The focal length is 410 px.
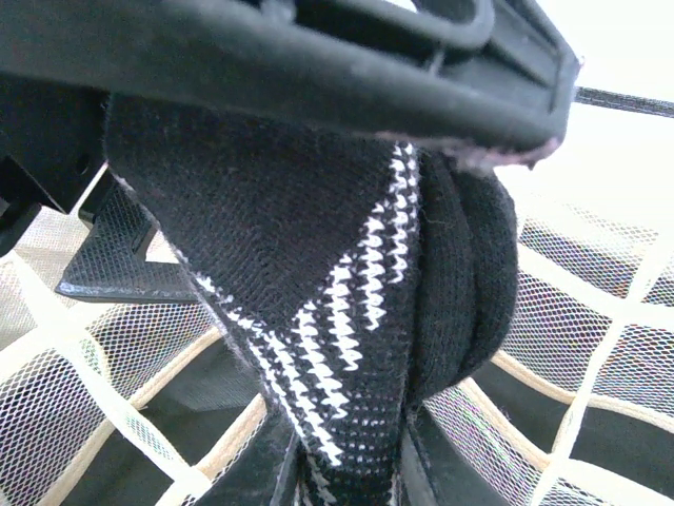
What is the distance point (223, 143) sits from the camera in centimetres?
5.9

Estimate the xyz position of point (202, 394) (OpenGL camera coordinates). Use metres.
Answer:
(-0.070, -0.072, -0.209)

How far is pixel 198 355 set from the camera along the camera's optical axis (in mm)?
226

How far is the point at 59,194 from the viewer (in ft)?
0.33

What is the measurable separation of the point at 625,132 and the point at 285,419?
0.23 m

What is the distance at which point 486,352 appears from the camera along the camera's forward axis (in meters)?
0.08

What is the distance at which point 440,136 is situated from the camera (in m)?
0.04

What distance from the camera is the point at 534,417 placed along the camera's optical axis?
0.19 metres

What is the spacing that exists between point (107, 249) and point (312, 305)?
0.271ft

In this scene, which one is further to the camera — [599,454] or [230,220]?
[599,454]

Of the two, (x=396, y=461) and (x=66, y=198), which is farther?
(x=66, y=198)

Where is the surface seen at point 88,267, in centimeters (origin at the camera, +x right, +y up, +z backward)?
(-6.9, -0.4, -11.2)

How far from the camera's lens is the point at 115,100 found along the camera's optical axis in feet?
0.20

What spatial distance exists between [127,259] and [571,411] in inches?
7.34

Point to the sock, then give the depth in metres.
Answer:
(317, 265), 0.060 metres

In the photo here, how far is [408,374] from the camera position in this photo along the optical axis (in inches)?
2.78

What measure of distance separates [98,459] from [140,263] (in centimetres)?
13.3

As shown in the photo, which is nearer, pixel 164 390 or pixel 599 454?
pixel 599 454
